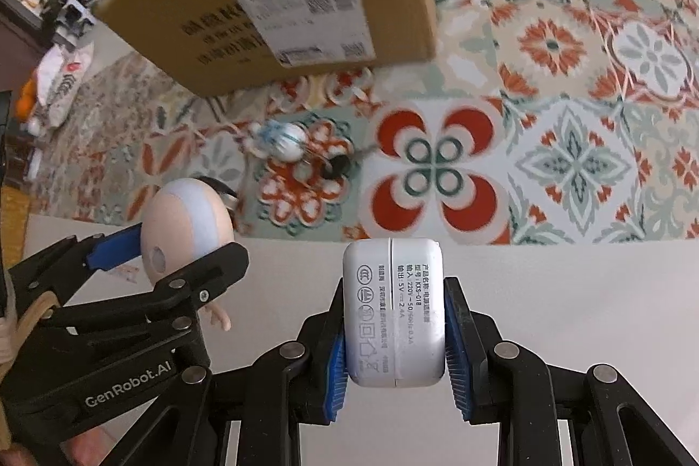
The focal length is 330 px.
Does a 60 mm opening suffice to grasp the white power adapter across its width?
yes
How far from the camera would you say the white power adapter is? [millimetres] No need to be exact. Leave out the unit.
87
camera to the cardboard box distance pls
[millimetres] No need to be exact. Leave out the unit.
150
